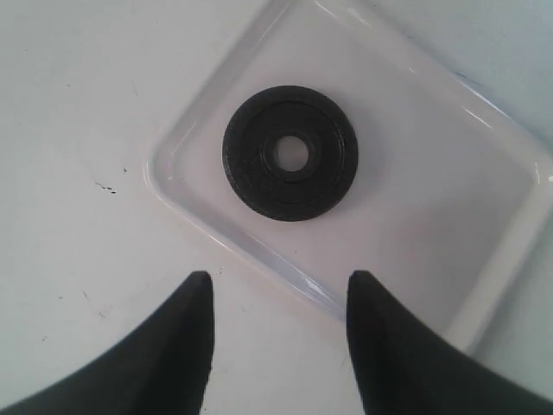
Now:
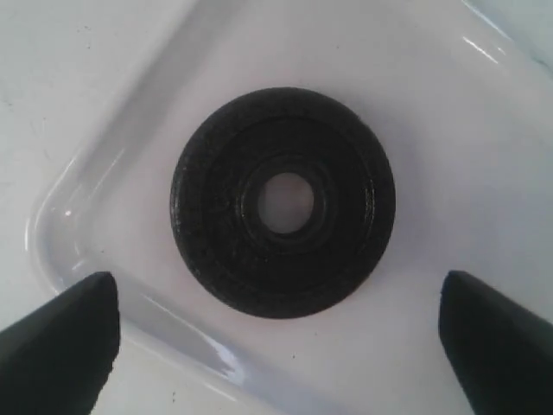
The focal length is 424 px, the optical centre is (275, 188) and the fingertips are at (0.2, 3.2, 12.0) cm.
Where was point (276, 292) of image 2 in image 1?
[284, 204]
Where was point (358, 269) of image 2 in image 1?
[334, 193]
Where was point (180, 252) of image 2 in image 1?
[226, 175]
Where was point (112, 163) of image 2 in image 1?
[193, 125]
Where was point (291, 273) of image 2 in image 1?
[293, 193]
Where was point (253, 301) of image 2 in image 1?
[269, 208]
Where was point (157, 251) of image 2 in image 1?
[213, 178]
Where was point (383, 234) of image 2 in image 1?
[350, 173]
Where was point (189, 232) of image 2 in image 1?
[232, 163]
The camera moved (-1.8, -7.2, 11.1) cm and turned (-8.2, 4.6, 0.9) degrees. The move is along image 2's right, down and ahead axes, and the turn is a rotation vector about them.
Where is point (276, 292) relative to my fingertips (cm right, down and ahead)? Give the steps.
In image 1: (284, 204)
Lens distortion: small
With the camera's turn undone = (284, 204) rotated by (8.2, -4.6, -0.9) degrees = (250, 143)
Shift in y = 143 - 292 = -149 px
Pixels from centre = 143 - 188 = -45 px
Depth = (focal length * move down - pixels from centre * move ahead) / shift = (424 * (-7.2) - (-45) * 11.1) / (-149) = (-3052.8 - (-499.5)) / (-149) = -2553.3 / (-149) = 17.1 cm
Right of the camera = (x - centre x) * depth / focal length = (276 - 275) * 17.1 / 424 = 0.0 cm
Down from the camera = (y - centre y) * depth / focal length = (292 - 188) * 17.1 / 424 = 4.2 cm
Offset = (right, down, depth) - fingertips = (0.0, 4.2, 17.1) - (0.2, 3.2, 12.0) = (-0.2, 1.0, 5.1) cm
Between the fingers? no
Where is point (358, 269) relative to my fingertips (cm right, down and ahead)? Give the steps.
In image 1: (334, 193)
Lens distortion: small
With the camera's turn undone = (334, 193) rotated by (8.2, -4.6, -0.9) degrees = (300, 132)
Shift in y = 132 - 269 = -137 px
Pixels from centre = 132 - 188 = -56 px
Depth = (focal length * move down - pixels from centre * move ahead) / shift = (424 * (-7.2) - (-56) * 11.1) / (-137) = (-3052.8 - (-621.6)) / (-137) = -2431.2 / (-137) = 17.7 cm
Right of the camera = (x - centre x) * depth / focal length = (358 - 275) * 17.7 / 424 = 3.5 cm
Down from the camera = (y - centre y) * depth / focal length = (269 - 188) * 17.7 / 424 = 3.4 cm
Offset = (right, down, depth) - fingertips = (3.5, 3.4, 17.7) - (0.2, 3.2, 12.0) = (3.3, 0.2, 5.7) cm
Between the fingers? no
